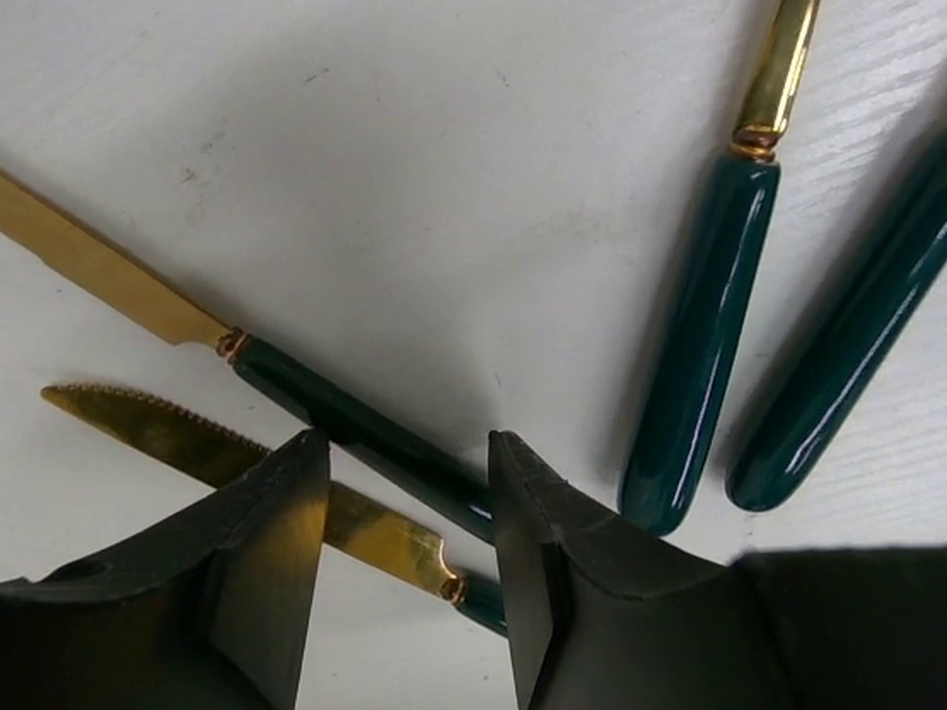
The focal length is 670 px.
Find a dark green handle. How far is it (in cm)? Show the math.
Location: (927, 217)
Endpoints: (831, 307), (891, 346)
Size in pixels = sqrt((891 - 831)**2 + (346 - 307)**2) = 72 px
Real size ~ 1.3 cm
Depth = focal length * real size / size in pixels = 670 * 1.3 / 72 = 12.1 cm
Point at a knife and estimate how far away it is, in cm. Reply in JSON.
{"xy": [434, 477], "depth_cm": 15.7}
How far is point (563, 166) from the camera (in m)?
0.118
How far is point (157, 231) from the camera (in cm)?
13.4
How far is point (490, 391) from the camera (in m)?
0.149
